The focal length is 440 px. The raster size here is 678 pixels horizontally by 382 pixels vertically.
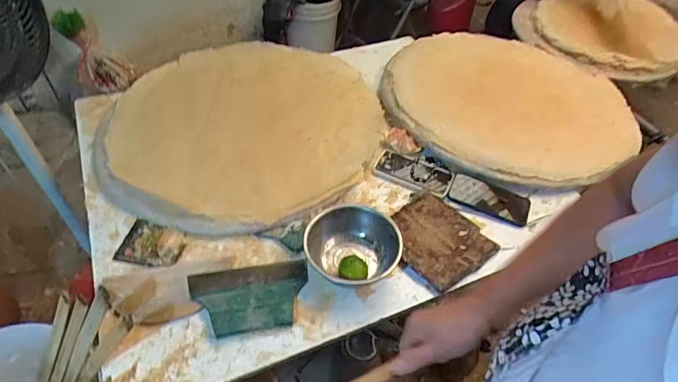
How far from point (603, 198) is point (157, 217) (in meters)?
0.731

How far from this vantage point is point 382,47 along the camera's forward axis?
128.7cm

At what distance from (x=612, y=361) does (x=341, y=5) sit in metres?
2.208

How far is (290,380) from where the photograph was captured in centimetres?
129.0

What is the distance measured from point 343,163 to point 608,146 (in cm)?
64.5

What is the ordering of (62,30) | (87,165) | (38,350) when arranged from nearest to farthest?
(38,350), (87,165), (62,30)

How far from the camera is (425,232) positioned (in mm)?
840

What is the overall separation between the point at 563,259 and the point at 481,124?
593 mm

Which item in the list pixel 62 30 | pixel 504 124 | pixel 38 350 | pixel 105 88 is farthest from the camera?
pixel 105 88

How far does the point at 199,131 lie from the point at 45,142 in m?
1.527

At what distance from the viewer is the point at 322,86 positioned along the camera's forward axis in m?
1.106

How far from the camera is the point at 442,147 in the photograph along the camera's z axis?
96.3 cm

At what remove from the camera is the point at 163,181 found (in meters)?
0.955

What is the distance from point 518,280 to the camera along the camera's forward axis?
0.500 m

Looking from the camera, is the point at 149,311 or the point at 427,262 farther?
the point at 427,262

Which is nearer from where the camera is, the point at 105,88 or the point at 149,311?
the point at 149,311

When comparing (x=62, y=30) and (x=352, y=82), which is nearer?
(x=352, y=82)

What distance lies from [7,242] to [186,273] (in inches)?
44.98

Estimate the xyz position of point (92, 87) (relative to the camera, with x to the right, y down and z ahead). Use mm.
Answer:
(-1129, -475, 2037)

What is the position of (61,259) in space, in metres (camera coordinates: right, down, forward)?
(-0.933, 0.229, 1.497)

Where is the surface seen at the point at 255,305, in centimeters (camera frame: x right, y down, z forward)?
(-13.7, 18.9, 72.9)

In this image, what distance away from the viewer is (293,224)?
854mm

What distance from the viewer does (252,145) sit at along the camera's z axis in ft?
3.201
